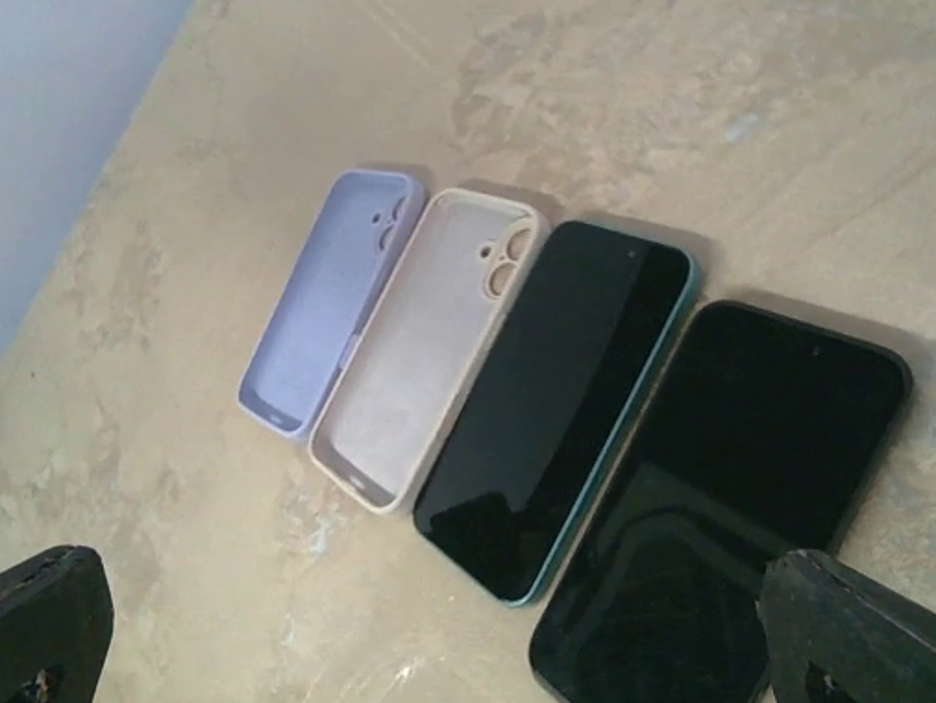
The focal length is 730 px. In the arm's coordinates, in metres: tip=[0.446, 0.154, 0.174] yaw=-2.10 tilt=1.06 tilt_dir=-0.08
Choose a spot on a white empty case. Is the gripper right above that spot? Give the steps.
White empty case: pixel (430, 343)
Where the gripper would land: (776, 646)
Offset right in the image ≈ -0.128 m
Offset up in the image ≈ 0.135 m
Image right, in the arm's axes = (cos(yaw), sin(yaw)) = (cos(-2.10), sin(-2.10)) = (-0.505, -0.863)
Image up, in the arm's axes = (-sin(yaw), cos(yaw)) = (0.863, -0.505)
Move = offset right * image right + offset up * image up = -0.128 * (-0.505, -0.863) + 0.135 * (0.863, -0.505) = (0.181, 0.042) m
New position = tip + move = (0.446, 0.154) + (0.181, 0.042) = (0.627, 0.196) m
Length of the move = sqrt(0.181^2 + 0.042^2) = 0.186 m
Lined up (within 0.02 m)? 0.186 >= 0.02, so no
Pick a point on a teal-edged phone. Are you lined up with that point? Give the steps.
Teal-edged phone: pixel (552, 407)
Where the gripper would land: (776, 646)
Offset right in the image ≈ -0.064 m
Offset up in the image ≈ 0.086 m
Image right, in the arm's axes = (cos(yaw), sin(yaw)) = (cos(-2.10), sin(-2.10)) = (-0.505, -0.863)
Image up, in the arm's axes = (-sin(yaw), cos(yaw)) = (0.863, -0.505)
Move = offset right * image right + offset up * image up = -0.064 * (-0.505, -0.863) + 0.086 * (0.863, -0.505) = (0.107, 0.012) m
New position = tip + move = (0.446, 0.154) + (0.107, 0.012) = (0.553, 0.166) m
Length of the move = sqrt(0.107^2 + 0.012^2) = 0.108 m
Lined up (within 0.02 m)? 0.108 >= 0.02, so no
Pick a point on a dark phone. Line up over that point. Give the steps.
Dark phone: pixel (726, 526)
Where the gripper would land: (776, 646)
Offset right in the image ≈ -0.006 m
Offset up in the image ≈ 0.035 m
Image right, in the arm's axes = (cos(yaw), sin(yaw)) = (cos(-2.10), sin(-2.10)) = (-0.505, -0.863)
Image up, in the arm's axes = (-sin(yaw), cos(yaw)) = (0.863, -0.505)
Move = offset right * image right + offset up * image up = -0.006 * (-0.505, -0.863) + 0.035 * (0.863, -0.505) = (0.033, -0.012) m
New position = tip + move = (0.446, 0.154) + (0.033, -0.012) = (0.479, 0.142) m
Length of the move = sqrt(0.033^2 + (-0.012)^2) = 0.035 m
Lined up already (within 0.02 m)? 0.035 >= 0.02, so no
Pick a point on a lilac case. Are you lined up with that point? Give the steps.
Lilac case: pixel (322, 306)
Where the gripper would land: (776, 646)
Offset right in the image ≈ -0.204 m
Offset up in the image ≈ 0.180 m
Image right, in the arm's axes = (cos(yaw), sin(yaw)) = (cos(-2.10), sin(-2.10)) = (-0.505, -0.863)
Image up, in the arm's axes = (-sin(yaw), cos(yaw)) = (0.863, -0.505)
Move = offset right * image right + offset up * image up = -0.204 * (-0.505, -0.863) + 0.180 * (0.863, -0.505) = (0.258, 0.085) m
New position = tip + move = (0.446, 0.154) + (0.258, 0.085) = (0.704, 0.239) m
Length of the move = sqrt(0.258^2 + 0.085^2) = 0.272 m
Lined up (within 0.02 m)? 0.272 >= 0.02, so no
